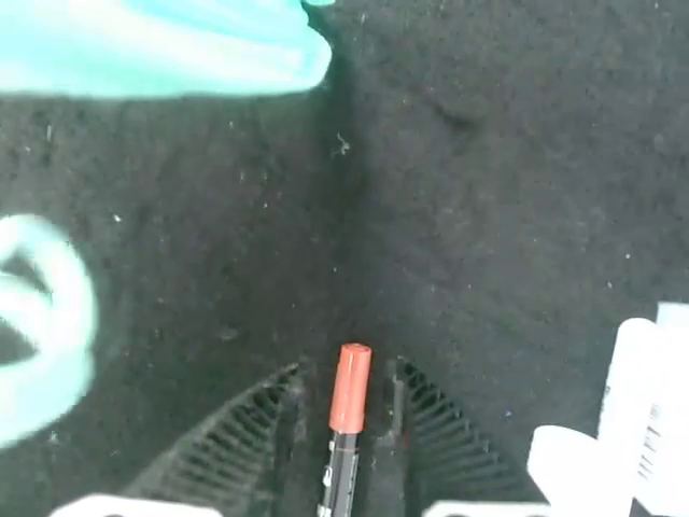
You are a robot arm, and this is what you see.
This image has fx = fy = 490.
the spot at column 529, row 68 distance from viewpoint: 0.119 metres
camera depth of the spot at column 588, row 278: 0.135 metres
distance from camera to the spot at column 179, row 490: 0.084 metres
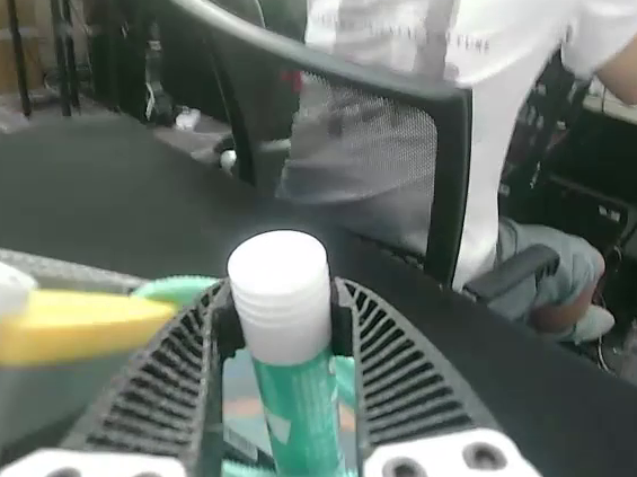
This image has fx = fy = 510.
the spot at column 472, row 70 distance from viewpoint: 0.603 metres
camera depth of the spot at column 494, row 292: 0.805 metres
distance from camera to the spot at column 328, row 360: 0.140 metres
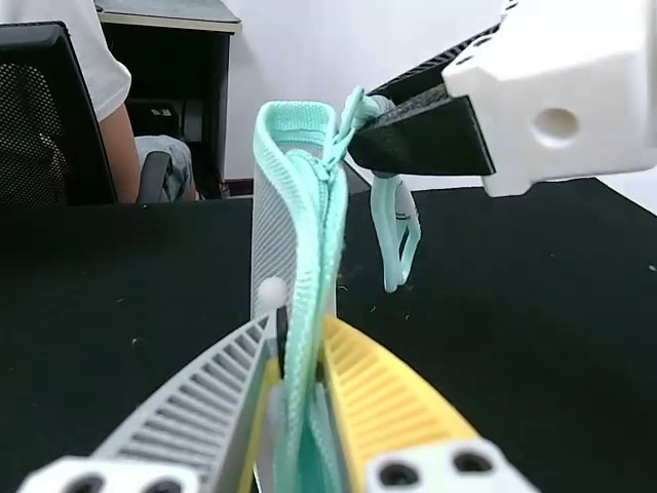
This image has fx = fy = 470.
the spot at column 220, row 402 distance from viewpoint: 0.094 metres
camera depth of the spot at column 169, row 455: 0.082 metres
distance from camera to the spot at column 115, row 400: 0.333 metres
